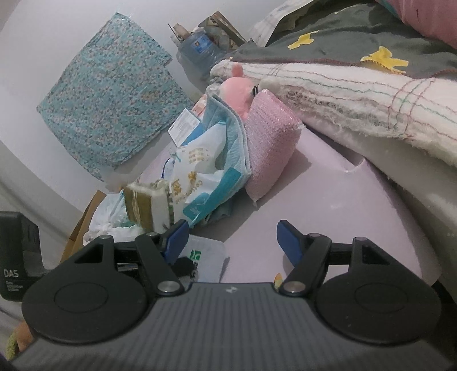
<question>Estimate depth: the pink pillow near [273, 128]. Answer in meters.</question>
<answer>0.193 m</answer>
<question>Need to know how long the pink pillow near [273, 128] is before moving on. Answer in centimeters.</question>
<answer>9.9 cm</answer>
